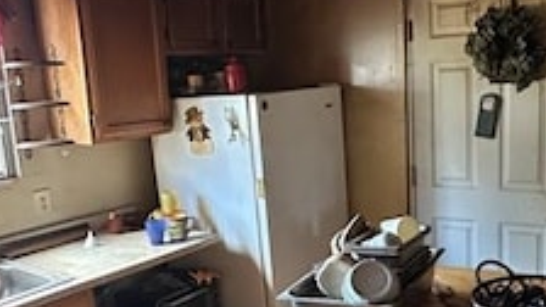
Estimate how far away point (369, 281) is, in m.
1.553
